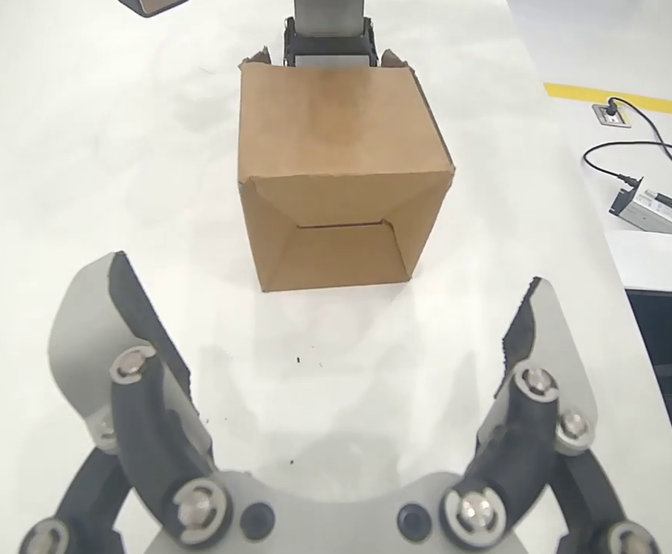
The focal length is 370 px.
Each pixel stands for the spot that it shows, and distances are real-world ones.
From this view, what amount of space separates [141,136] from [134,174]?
0.128 feet

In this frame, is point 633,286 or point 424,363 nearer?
point 424,363

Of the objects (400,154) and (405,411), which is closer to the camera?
(400,154)

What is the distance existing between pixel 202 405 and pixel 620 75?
2.034 m

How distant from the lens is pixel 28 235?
0.675ft

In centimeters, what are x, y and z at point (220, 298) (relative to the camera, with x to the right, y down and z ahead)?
(-6.0, 1.1, 19.1)

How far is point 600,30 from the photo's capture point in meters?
1.676

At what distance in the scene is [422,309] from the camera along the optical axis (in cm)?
19.5

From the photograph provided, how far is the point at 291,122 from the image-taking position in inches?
5.76

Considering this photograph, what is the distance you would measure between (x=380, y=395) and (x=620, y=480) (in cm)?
11.1

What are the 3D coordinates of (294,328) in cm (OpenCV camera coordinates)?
(-2.1, 2.5, 18.5)

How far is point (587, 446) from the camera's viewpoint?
7.7 centimetres

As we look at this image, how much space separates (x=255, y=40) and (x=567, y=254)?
12.79 inches

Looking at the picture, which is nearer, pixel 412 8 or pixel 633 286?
pixel 412 8

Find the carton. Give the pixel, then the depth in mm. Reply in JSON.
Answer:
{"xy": [341, 158], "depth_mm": 136}

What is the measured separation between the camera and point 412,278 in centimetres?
20.6

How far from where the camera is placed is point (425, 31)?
369mm

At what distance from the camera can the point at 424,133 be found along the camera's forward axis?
14.7 cm
